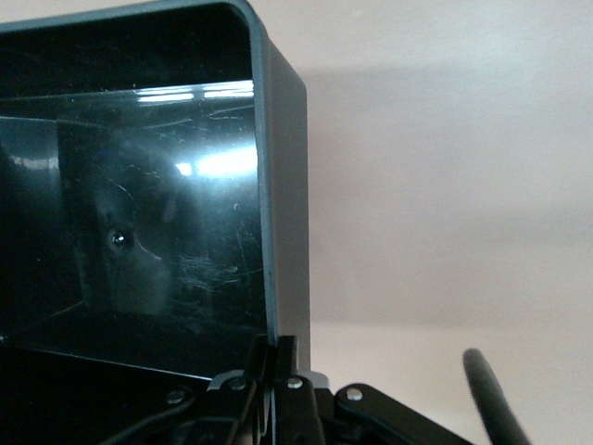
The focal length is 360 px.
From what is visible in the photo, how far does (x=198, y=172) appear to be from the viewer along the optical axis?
24.8 centimetres

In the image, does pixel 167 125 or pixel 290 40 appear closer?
pixel 167 125

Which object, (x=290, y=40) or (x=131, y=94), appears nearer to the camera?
(x=131, y=94)

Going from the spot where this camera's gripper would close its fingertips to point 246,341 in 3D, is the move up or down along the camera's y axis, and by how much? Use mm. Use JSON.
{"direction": "down", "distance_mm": 27}

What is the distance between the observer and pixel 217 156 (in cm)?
24.3

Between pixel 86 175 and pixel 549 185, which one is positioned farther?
pixel 549 185

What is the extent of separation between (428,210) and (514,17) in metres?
0.18

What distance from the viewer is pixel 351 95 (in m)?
0.33

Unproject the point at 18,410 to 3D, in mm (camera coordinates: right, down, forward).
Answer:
(-172, 114, 219)

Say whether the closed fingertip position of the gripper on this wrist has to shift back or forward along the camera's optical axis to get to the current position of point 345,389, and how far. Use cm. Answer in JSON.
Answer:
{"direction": "back", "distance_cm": 5.1}

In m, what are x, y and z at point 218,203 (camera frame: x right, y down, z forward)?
(-0.056, -0.014, 0.250)

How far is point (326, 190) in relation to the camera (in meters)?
0.36

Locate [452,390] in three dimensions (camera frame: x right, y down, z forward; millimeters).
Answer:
(181, 196, 418)

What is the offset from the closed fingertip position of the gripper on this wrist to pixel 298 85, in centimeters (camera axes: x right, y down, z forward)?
(1.1, -12.7, 1.1)

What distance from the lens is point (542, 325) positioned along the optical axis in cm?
37.7

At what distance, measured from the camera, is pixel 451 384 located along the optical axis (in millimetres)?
415

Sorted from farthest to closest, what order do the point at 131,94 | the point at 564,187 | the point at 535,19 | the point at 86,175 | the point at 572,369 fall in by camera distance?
1. the point at 572,369
2. the point at 564,187
3. the point at 535,19
4. the point at 86,175
5. the point at 131,94

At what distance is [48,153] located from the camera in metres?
0.27

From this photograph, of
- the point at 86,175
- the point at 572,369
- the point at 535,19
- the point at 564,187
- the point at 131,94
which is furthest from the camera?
the point at 572,369

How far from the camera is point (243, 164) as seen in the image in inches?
9.45

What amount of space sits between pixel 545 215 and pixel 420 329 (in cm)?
17.1

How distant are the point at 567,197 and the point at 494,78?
133 millimetres

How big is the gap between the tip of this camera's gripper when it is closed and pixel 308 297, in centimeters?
5.4

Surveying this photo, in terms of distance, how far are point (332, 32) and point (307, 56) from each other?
0.03 metres

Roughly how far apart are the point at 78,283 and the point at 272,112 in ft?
0.84

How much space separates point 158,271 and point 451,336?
0.32 m

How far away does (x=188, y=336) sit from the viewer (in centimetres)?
27.5
